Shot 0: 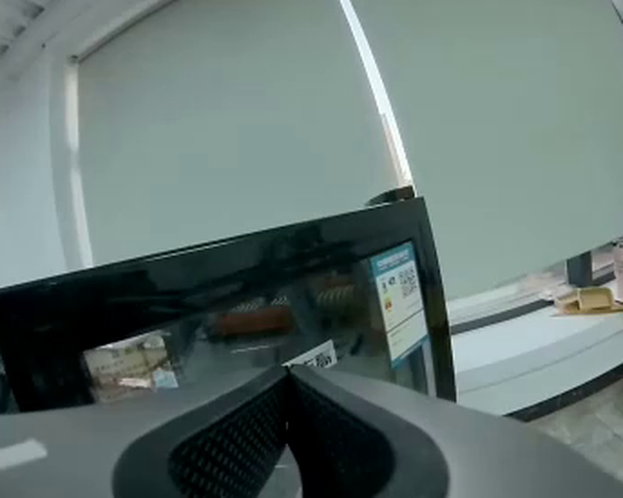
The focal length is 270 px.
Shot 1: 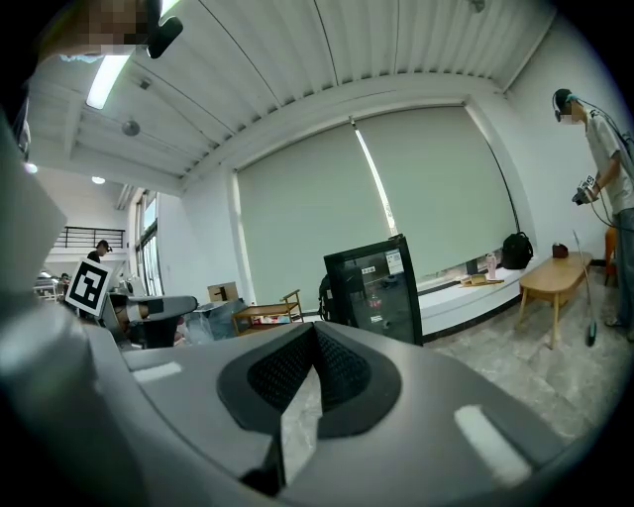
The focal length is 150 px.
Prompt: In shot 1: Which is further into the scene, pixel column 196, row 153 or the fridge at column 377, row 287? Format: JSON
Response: {"result": "pixel column 196, row 153"}

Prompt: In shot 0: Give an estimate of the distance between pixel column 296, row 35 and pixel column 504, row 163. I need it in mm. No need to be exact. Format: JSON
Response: {"result_mm": 1087}

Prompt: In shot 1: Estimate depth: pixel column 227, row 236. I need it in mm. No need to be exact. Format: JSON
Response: {"result_mm": 1664}

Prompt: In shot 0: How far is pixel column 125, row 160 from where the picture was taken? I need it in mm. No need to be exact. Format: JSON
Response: {"result_mm": 1236}

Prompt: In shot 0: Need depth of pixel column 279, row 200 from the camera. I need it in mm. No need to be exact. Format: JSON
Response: {"result_mm": 1169}

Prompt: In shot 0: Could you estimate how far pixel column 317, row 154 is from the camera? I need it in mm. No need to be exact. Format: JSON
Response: {"result_mm": 1127}

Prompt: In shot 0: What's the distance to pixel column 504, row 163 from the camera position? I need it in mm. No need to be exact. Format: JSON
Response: {"result_mm": 996}

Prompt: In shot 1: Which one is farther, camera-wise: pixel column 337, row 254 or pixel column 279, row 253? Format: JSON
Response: {"result": "pixel column 279, row 253"}

